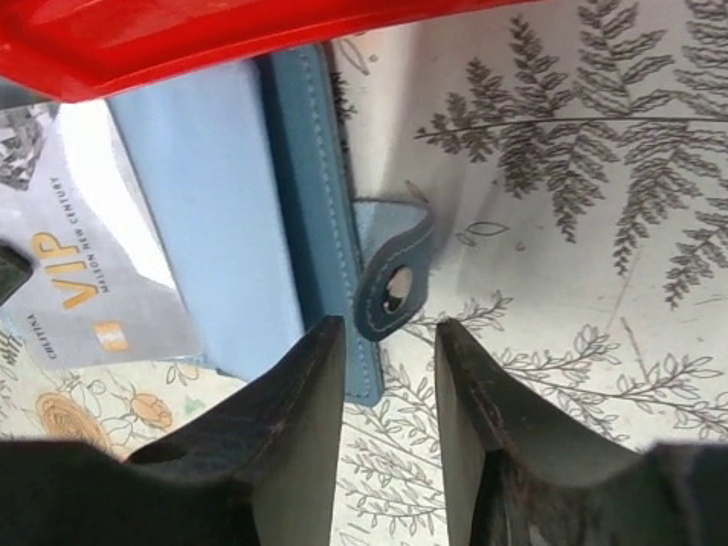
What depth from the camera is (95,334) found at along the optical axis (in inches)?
8.30

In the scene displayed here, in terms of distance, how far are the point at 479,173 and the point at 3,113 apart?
0.121 m

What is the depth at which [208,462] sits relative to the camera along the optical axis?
70 mm

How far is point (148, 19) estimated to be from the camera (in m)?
0.113

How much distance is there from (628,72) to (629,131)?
0.46 inches

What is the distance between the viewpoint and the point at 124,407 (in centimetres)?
25.5

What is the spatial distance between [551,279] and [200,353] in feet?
0.373

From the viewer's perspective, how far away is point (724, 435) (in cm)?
14.9

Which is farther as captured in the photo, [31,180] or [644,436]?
[31,180]

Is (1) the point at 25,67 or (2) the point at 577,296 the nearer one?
(1) the point at 25,67

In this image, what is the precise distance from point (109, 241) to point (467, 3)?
0.132 meters

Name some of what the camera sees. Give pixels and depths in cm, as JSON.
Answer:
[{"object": "VIP card", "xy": [66, 267], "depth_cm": 19.5}]

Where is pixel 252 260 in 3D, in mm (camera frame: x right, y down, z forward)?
(-28, -3, 171)

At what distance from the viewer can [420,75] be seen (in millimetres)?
137

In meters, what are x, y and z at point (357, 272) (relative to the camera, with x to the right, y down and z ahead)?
(-0.001, 0.000, 0.163)

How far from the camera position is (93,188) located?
18.0cm

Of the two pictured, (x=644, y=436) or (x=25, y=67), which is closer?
(x=25, y=67)

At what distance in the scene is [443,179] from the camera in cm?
14.7
